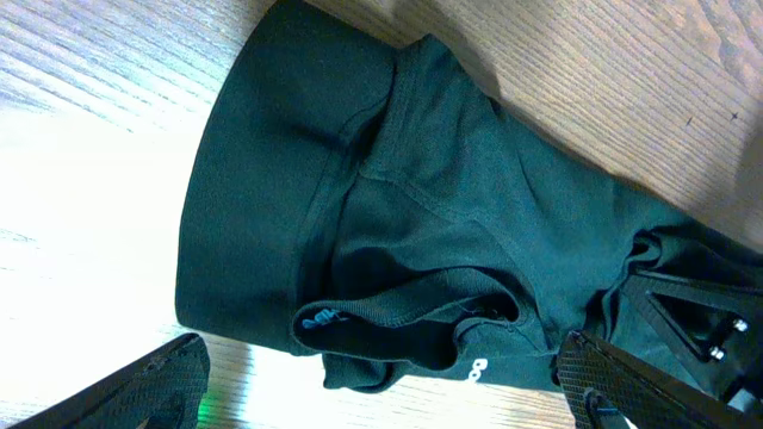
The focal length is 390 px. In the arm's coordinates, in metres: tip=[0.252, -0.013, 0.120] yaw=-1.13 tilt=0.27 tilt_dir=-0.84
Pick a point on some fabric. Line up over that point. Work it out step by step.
Fabric: pixel (407, 243)
Going straight down, the gripper lands at: (325, 201)
Offset right in the picture ≈ 0.040 m
Offset up in the picture ≈ -0.022 m
Picture right, in the arm's axes = (cos(yaw), sin(yaw)) = (cos(-1.13), sin(-1.13)) = (0.427, -0.904)
Picture up, in the arm's axes = (-sin(yaw), cos(yaw)) = (0.904, 0.427)
Move = offset right × picture right + offset up × picture up = 0.040 × (0.427, -0.904) + (-0.022) × (0.904, 0.427) = (-0.003, -0.046) m
Target = tip + move = (0.252, -0.013) + (-0.003, -0.046) = (0.249, -0.059) m
Distance to move = √((-0.003)² + (-0.046)²) = 0.046 m
Lined up already (within 0.02 m)? 0.046 ≥ 0.02, so no
